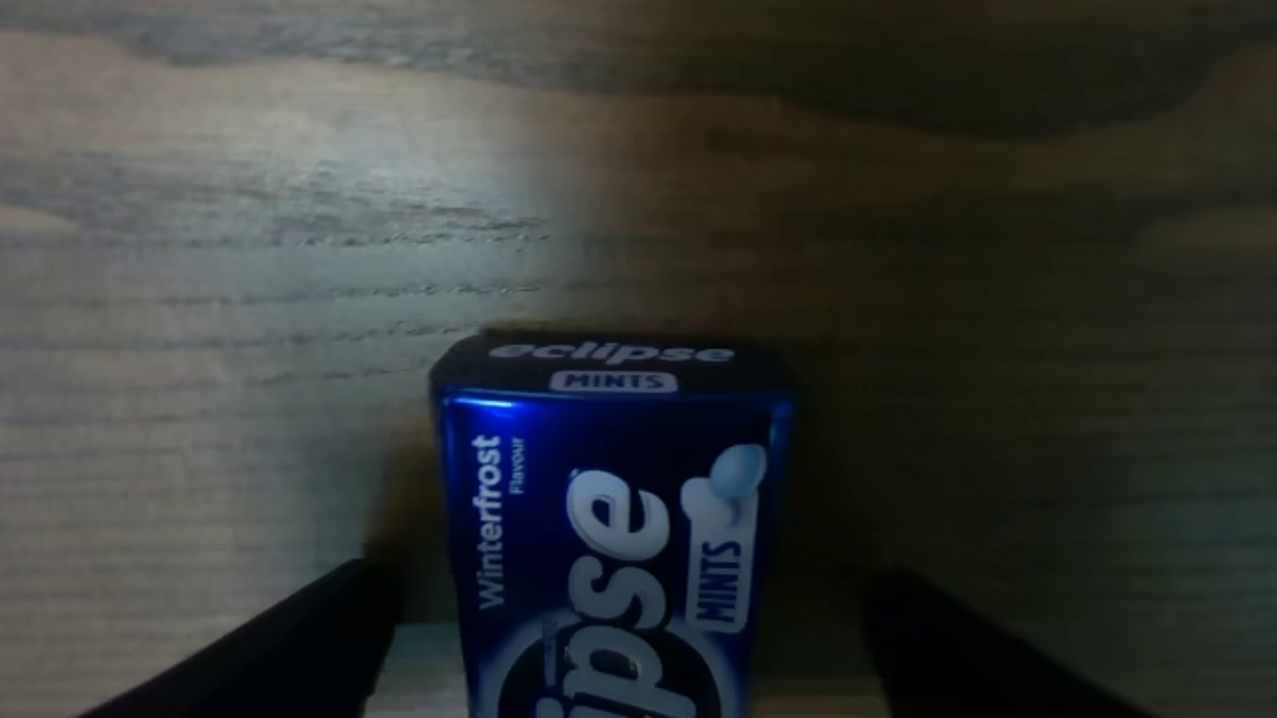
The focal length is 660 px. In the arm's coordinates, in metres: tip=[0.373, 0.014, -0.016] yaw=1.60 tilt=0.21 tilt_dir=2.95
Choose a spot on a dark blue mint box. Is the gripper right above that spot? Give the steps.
Dark blue mint box: pixel (613, 529)
Where the gripper would land: (636, 565)
Offset right in the picture ≈ -0.004 m
Offset up in the picture ≈ 0.020 m
Picture right, in the arm's axes = (cos(yaw), sin(yaw)) = (cos(1.60), sin(1.60)) = (-0.029, 1.000)
Picture up, in the arm's axes = (-sin(yaw), cos(yaw)) = (-1.000, -0.029)
Move = offset right × picture right + offset up × picture up = -0.004 × (-0.029, 1.000) + 0.020 × (-1.000, -0.029) = (-0.020, -0.005) m
New position = tip + move = (0.373, 0.014) + (-0.020, -0.005) = (0.353, 0.009) m
Distance to move = √((-0.020)² + (-0.005)²) = 0.021 m
Lined up (within 0.02 m)? 0.021 ≥ 0.02, so no
